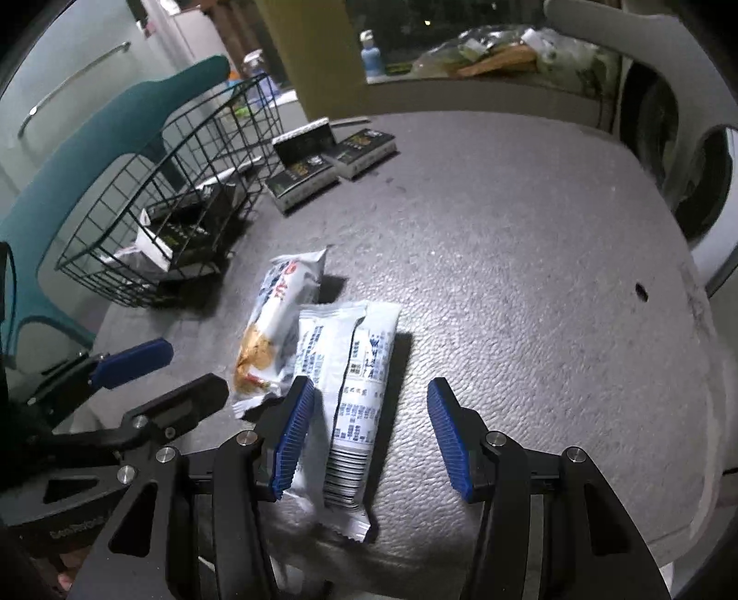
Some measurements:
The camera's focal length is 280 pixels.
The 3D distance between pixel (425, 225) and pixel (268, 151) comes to 28.1 cm.
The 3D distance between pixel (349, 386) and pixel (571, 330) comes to 13.1 cm.
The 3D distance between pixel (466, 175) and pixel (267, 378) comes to 22.2 cm.
